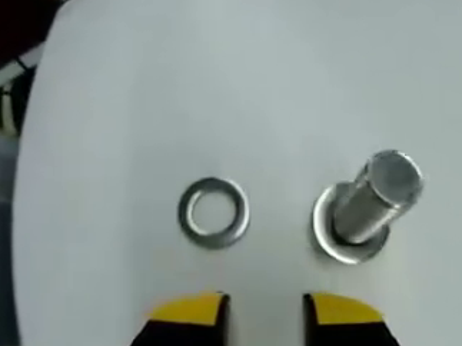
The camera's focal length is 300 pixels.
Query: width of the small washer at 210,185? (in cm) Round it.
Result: 4 centimetres
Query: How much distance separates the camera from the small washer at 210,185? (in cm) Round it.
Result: 15 centimetres
